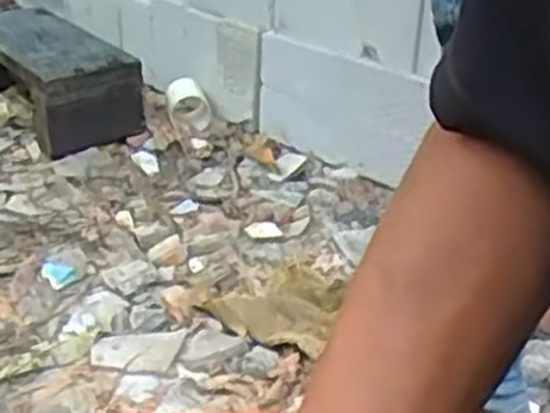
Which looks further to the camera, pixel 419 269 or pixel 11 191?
pixel 11 191

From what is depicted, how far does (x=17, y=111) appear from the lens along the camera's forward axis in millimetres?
1803

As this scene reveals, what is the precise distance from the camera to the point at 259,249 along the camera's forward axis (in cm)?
136.3

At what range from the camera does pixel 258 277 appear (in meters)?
1.274

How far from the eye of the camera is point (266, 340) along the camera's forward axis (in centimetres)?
116.6

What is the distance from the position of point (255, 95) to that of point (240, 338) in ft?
2.148

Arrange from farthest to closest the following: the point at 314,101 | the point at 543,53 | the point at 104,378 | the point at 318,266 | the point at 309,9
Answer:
the point at 314,101
the point at 309,9
the point at 318,266
the point at 104,378
the point at 543,53

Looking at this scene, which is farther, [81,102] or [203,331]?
[81,102]

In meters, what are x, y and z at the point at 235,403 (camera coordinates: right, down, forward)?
(-0.047, 0.237, 1.057)

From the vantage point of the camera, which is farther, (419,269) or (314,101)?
(314,101)

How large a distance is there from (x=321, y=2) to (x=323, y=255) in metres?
0.420

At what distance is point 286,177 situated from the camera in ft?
5.106

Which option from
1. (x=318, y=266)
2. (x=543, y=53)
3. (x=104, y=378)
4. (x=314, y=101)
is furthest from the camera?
(x=314, y=101)

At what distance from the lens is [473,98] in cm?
35.9

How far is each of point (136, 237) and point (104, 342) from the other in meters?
0.280

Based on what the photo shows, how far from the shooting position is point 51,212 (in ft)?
4.851

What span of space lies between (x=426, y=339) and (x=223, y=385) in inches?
30.29

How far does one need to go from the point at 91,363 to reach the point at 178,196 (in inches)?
18.15

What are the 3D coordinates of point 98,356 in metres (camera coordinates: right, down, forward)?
(-0.226, 0.192, 1.125)

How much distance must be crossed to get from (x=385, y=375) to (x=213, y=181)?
1.231 meters

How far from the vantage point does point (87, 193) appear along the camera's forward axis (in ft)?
5.044

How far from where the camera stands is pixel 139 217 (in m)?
1.457

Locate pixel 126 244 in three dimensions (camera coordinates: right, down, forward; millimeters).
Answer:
(-233, 59, 1379)
